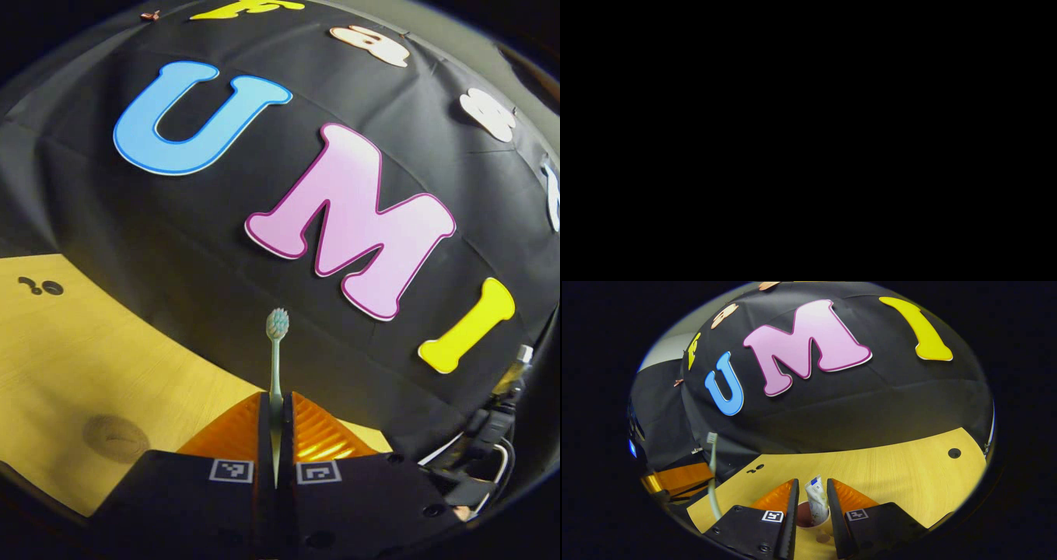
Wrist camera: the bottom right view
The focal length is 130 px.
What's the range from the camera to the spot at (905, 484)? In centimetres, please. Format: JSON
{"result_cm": 18.6}
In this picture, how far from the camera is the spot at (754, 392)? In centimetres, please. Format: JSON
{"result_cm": 42.7}
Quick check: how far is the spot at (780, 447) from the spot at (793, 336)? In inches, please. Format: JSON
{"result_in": 20.5}
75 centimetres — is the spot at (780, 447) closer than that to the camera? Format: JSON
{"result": true}
